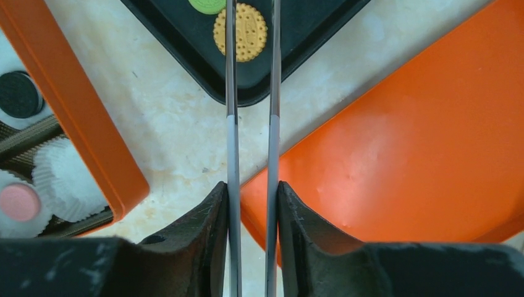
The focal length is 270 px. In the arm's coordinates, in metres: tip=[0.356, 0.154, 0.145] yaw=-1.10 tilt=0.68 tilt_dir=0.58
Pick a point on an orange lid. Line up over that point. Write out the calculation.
Orange lid: at (406, 170)
Where the gripper would land: (267, 146)
Offset right in the picture ≈ 0.141 m
Offset up in the picture ≈ -0.021 m
Picture right, in the arm's axes = (cos(yaw), sin(yaw)) = (cos(-1.10), sin(-1.10)) = (0.454, -0.891)
Picture up, in the arm's axes = (-sin(yaw), cos(yaw)) = (0.891, 0.454)
Move = offset right × picture right + offset up × picture up = 0.141 × (0.454, -0.891) + (-0.021) × (0.891, 0.454) = (0.045, -0.135) m
Goal = tip + move = (0.356, 0.154) + (0.045, -0.135) = (0.401, 0.019) m
Length of the move = √(0.045² + (-0.135)²) = 0.142 m
Lined up to begin with (within 0.02 m)? 0.142 ≥ 0.02, so no
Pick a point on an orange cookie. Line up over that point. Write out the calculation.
Orange cookie: at (251, 29)
Where the gripper would land: (267, 146)
Offset right in the picture ≈ -0.014 m
Offset up in the picture ≈ 0.108 m
Picture right, in the arm's axes = (cos(yaw), sin(yaw)) = (cos(-1.10), sin(-1.10)) = (0.454, -0.891)
Picture up, in the arm's axes = (-sin(yaw), cos(yaw)) = (0.891, 0.454)
Move = offset right × picture right + offset up × picture up = -0.014 × (0.454, -0.891) + 0.108 × (0.891, 0.454) = (0.090, 0.062) m
Goal = tip + move = (0.356, 0.154) + (0.090, 0.062) = (0.446, 0.216) m
Length of the move = √(0.090² + 0.062²) = 0.109 m
Lined up to begin with (within 0.02 m)? 0.109 ≥ 0.02, so no
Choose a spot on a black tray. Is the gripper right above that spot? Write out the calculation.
Black tray: at (313, 18)
Where the gripper would land: (267, 146)
Offset right in the picture ≈ 0.041 m
Offset up in the picture ≈ 0.120 m
Picture right, in the arm's axes = (cos(yaw), sin(yaw)) = (cos(-1.10), sin(-1.10)) = (0.454, -0.891)
Picture up, in the arm's axes = (-sin(yaw), cos(yaw)) = (0.891, 0.454)
Move = offset right × picture right + offset up × picture up = 0.041 × (0.454, -0.891) + 0.120 × (0.891, 0.454) = (0.126, 0.018) m
Goal = tip + move = (0.356, 0.154) + (0.126, 0.018) = (0.482, 0.172) m
Length of the move = √(0.126² + 0.018²) = 0.127 m
Lined up (within 0.02 m)? 0.127 ≥ 0.02, so no
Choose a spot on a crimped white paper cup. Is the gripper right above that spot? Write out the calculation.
Crimped white paper cup: at (66, 185)
Where the gripper would land: (267, 146)
Offset right in the picture ≈ -0.210 m
Offset up in the picture ≈ -0.042 m
Picture right, in the arm's axes = (cos(yaw), sin(yaw)) = (cos(-1.10), sin(-1.10)) = (0.454, -0.891)
Picture up, in the arm's axes = (-sin(yaw), cos(yaw)) = (0.891, 0.454)
Move = offset right × picture right + offset up × picture up = -0.210 × (0.454, -0.891) + (-0.042) × (0.891, 0.454) = (-0.133, 0.168) m
Goal = tip + move = (0.356, 0.154) + (-0.133, 0.168) = (0.223, 0.322) m
Length of the move = √((-0.133)² + 0.168²) = 0.214 m
Lined up (within 0.02 m)? 0.214 ≥ 0.02, so no
